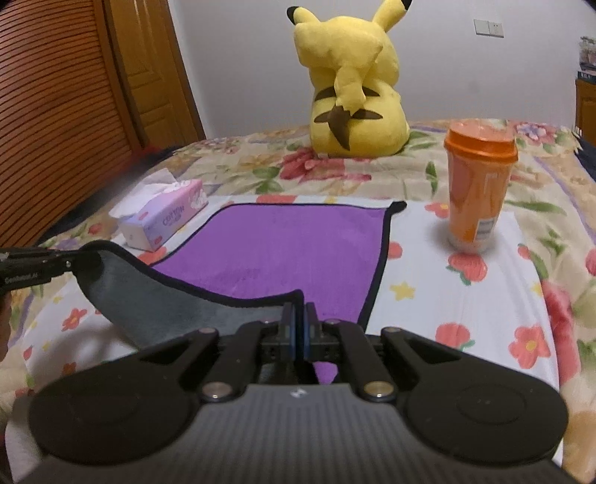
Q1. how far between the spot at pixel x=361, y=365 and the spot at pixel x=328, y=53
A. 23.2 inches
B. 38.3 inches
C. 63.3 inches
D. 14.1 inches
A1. A

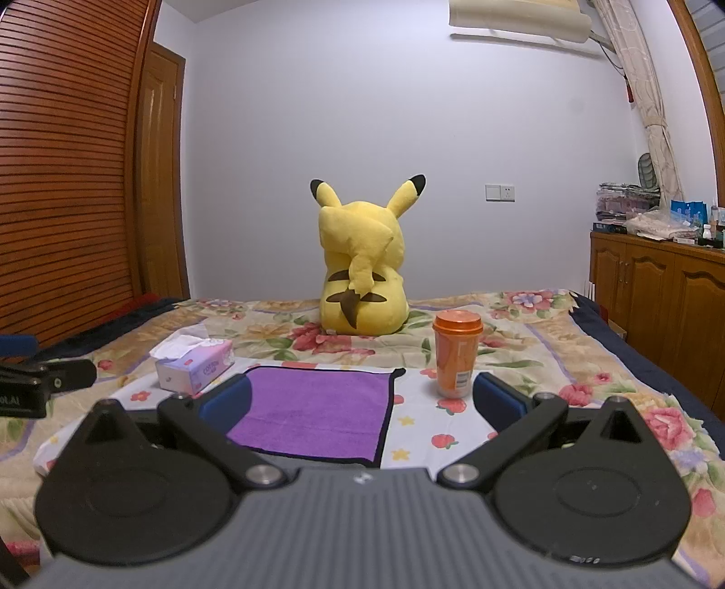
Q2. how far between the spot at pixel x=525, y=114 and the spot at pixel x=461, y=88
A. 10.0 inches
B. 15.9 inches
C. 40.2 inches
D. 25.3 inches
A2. B

